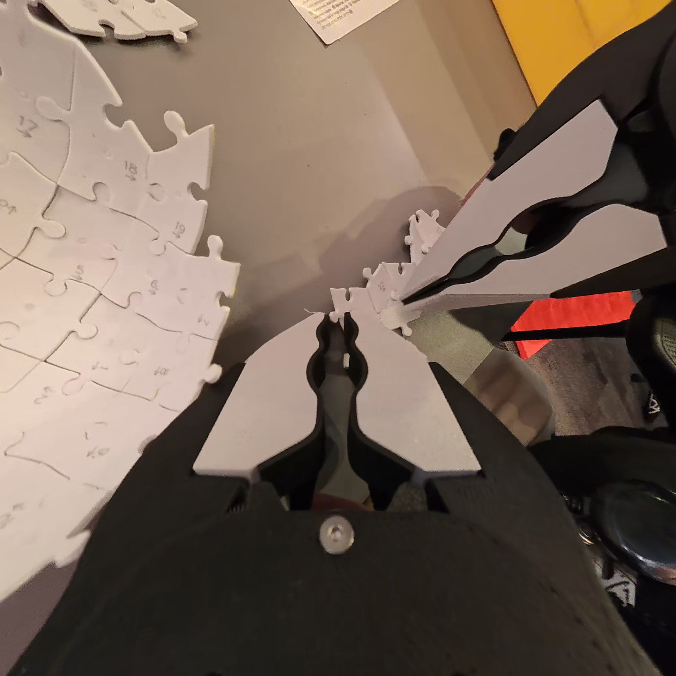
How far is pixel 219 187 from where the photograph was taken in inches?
5.19

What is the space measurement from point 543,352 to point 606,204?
5.509ft

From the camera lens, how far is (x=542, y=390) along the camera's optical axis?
23.8 centimetres

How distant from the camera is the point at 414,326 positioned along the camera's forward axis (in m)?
0.174

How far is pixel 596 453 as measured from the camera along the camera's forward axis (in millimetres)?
173

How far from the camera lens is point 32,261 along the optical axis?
9.5 cm

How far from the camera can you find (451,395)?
0.082m

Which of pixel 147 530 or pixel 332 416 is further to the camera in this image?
pixel 332 416

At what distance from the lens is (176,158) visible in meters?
0.091

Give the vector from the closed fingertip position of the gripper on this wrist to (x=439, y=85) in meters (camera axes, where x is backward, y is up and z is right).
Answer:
(-0.078, 0.186, 0.079)

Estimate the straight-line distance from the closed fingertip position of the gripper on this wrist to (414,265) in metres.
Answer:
0.068

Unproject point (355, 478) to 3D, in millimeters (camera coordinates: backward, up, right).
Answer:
(-142, -70, 9)

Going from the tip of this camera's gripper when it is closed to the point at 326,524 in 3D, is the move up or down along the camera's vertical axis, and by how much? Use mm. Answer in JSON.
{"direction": "down", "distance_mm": 44}

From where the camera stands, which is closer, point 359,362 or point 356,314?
point 359,362

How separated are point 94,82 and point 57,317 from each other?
0.238 ft

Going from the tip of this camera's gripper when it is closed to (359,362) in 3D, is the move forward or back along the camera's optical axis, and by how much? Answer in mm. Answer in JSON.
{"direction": "back", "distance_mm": 45}

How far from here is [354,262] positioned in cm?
16.1

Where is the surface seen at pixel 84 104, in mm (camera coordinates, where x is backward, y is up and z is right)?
(-82, 68, -74)

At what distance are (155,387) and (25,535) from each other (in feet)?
0.136

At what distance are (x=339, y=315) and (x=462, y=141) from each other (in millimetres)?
189

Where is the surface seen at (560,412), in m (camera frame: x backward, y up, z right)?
(-1.465, -0.385, 1.148)

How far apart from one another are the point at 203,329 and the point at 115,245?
4.7 cm

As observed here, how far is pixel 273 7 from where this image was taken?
159 millimetres

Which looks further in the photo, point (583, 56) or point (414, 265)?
point (583, 56)

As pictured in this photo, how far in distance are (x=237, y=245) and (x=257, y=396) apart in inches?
3.21

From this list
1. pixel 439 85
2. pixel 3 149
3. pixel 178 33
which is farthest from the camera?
pixel 439 85

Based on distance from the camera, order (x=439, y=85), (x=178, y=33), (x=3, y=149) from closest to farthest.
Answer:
(x=3, y=149) → (x=178, y=33) → (x=439, y=85)
